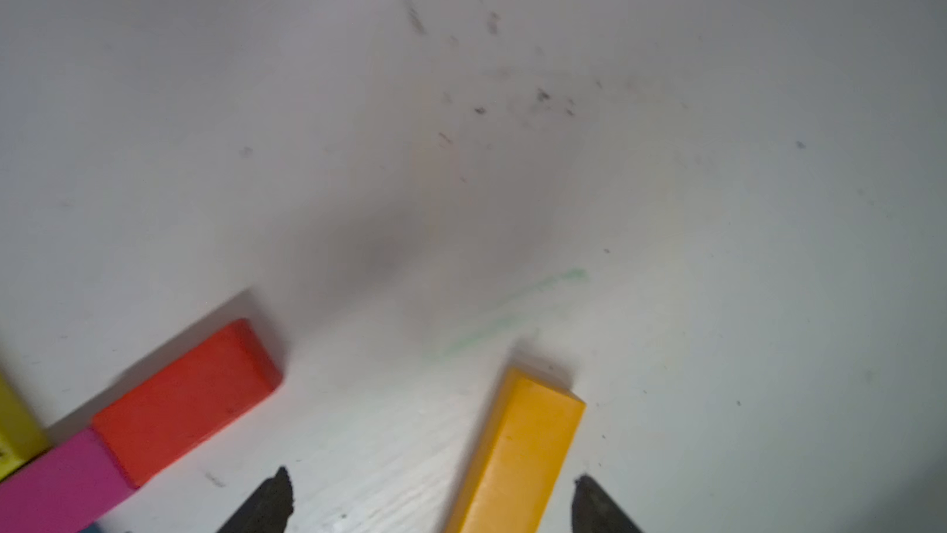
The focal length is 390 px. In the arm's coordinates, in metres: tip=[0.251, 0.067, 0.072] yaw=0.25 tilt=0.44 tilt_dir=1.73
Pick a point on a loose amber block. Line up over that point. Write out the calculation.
Loose amber block: pixel (508, 498)
Where the gripper would land: (414, 404)
Offset right in the image ≈ 0.036 m
Offset up in the image ≈ -0.030 m
Image right, in the arm's axes = (cos(yaw), sin(yaw)) = (cos(0.25), sin(0.25)) = (0.969, 0.247)
Image up, in the arm's axes = (-sin(yaw), cos(yaw)) = (-0.247, 0.969)
Move = offset right * image right + offset up * image up = 0.036 * (0.969, 0.247) + (-0.030) * (-0.247, 0.969) = (0.042, -0.020) m
Target = tip + move = (0.251, 0.067) + (0.042, -0.020) = (0.293, 0.047) m
Length of the move = sqrt(0.042^2 + (-0.020)^2) = 0.047 m
Lined up before the move (within 0.02 m)? 0.047 >= 0.02, so no
